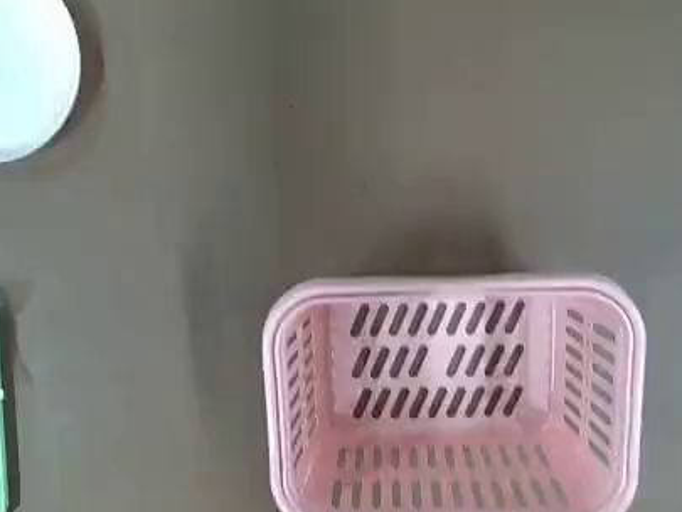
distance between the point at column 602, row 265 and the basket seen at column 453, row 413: 0.196 m
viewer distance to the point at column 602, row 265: 0.593 m
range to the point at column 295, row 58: 0.595 m
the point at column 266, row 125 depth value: 0.604 m
